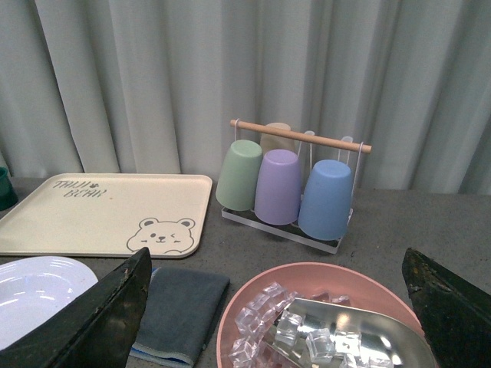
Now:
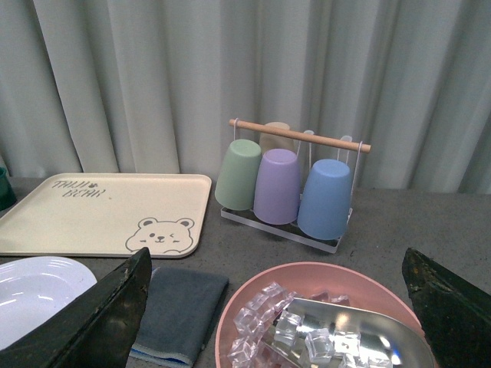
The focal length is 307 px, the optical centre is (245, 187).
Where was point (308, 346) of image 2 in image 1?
[309, 346]
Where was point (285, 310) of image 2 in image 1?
[285, 310]
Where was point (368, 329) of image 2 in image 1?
[369, 329]
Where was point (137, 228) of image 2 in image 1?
[138, 228]
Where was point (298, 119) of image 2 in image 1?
[298, 120]
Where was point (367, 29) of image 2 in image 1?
[367, 30]
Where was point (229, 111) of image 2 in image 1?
[229, 112]
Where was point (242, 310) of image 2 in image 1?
[243, 310]
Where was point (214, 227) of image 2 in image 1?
[215, 227]
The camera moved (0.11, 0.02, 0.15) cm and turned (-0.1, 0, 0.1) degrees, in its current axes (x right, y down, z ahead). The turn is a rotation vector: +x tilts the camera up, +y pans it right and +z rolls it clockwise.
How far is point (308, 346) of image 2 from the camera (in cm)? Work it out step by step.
Match in image 1: (309, 346)
Lens distortion: small
Without the rotation = (309, 346) rotated by (0.1, 0, -0.1) degrees = (309, 345)
Parallax in x = 309 - 308 = 1 px, too small to triangulate
Depth ≈ 28.9 cm
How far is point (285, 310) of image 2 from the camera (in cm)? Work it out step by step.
Match in image 1: (285, 310)
Lens distortion: small
Without the rotation = (285, 310) rotated by (0.1, 0, -0.1) degrees = (285, 309)
Parallax in y = 309 - 310 = -1 px, too small to triangulate
Depth ≈ 31.8 cm
